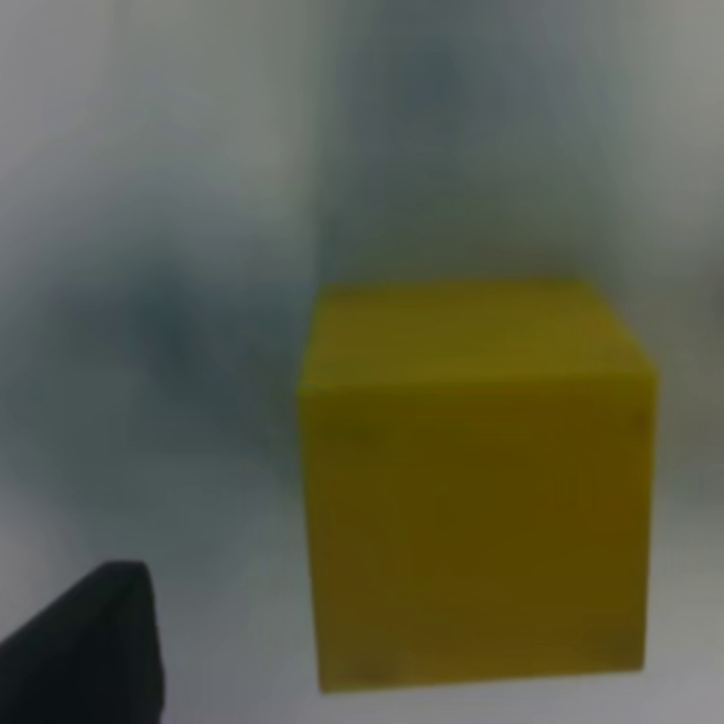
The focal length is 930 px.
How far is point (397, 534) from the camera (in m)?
0.117
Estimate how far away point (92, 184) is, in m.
0.144
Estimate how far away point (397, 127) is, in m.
0.144
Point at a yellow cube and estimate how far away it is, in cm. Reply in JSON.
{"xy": [481, 414], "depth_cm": 11.3}
